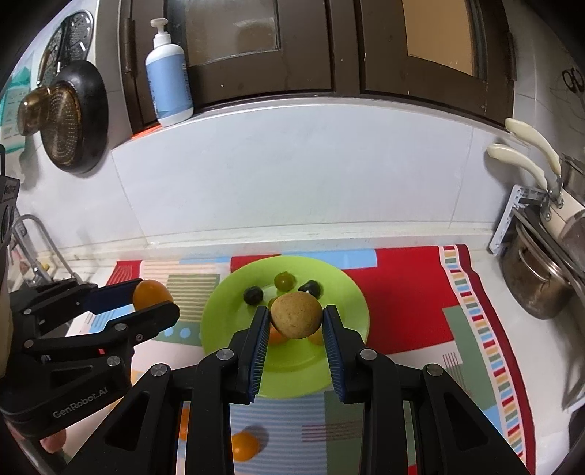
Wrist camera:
From this photo, how wide is the round tan fruit at <296, 315>? (Unit: cm)
2.6 centimeters
Which is farther from the spot the photo was taken from, the colourful mat at <420, 292> or the round tan fruit at <296, 315>?
The colourful mat
depth of the plate at <351, 303>
(Unit: cm)
28.3 centimeters
